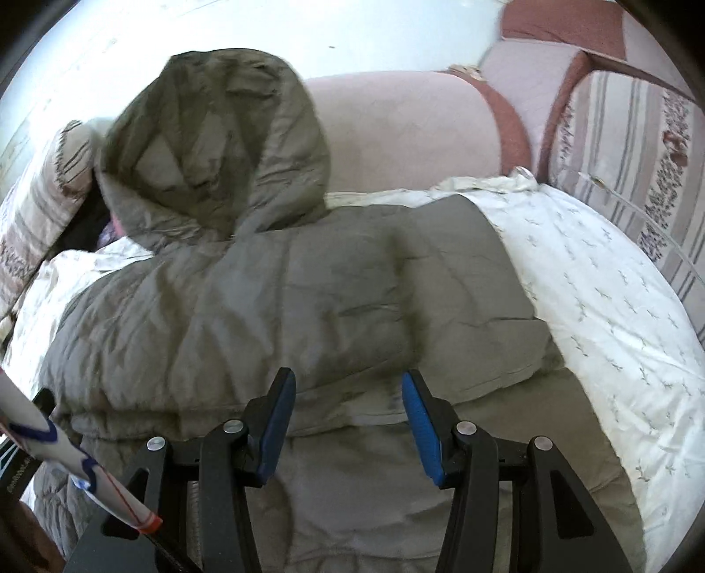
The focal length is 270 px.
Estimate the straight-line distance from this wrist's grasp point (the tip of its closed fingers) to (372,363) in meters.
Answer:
0.017

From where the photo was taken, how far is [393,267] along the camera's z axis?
0.567 ft

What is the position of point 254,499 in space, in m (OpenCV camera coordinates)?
(-0.053, 0.110, 0.117)

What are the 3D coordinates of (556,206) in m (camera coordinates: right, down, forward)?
(0.346, -0.164, 0.333)

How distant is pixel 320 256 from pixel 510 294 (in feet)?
0.450

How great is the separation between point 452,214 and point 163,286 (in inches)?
10.07

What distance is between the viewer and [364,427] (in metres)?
0.146

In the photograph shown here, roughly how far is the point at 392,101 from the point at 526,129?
0.298 metres

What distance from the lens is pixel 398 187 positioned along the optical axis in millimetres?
391

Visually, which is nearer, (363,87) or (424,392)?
(424,392)

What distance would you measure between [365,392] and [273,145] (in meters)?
0.259

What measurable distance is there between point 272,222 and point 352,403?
0.217 meters

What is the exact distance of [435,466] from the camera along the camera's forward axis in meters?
0.067

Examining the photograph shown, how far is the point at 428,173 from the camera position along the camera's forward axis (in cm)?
38.1

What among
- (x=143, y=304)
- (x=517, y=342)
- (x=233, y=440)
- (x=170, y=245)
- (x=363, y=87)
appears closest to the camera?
(x=233, y=440)

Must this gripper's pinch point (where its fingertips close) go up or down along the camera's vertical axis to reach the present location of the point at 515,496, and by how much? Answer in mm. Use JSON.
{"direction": "down", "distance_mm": 25}

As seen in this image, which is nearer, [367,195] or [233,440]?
[233,440]

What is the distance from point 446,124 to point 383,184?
0.152 m

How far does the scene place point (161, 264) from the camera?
0.205 metres

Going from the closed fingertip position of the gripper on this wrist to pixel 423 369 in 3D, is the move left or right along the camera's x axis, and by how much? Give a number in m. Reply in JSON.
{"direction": "right", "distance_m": 0.041}

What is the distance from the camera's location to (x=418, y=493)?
112mm

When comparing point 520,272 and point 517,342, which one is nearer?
point 517,342

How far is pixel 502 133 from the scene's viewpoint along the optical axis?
35.3 cm

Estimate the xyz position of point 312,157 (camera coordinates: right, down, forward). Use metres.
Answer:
(-0.041, -0.165, 0.270)

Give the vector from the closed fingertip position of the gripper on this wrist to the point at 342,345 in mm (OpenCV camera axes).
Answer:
(-4, -15, 11)

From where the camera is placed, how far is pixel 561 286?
22.2cm

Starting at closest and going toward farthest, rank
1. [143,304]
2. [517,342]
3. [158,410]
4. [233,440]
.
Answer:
[233,440] → [158,410] → [517,342] → [143,304]
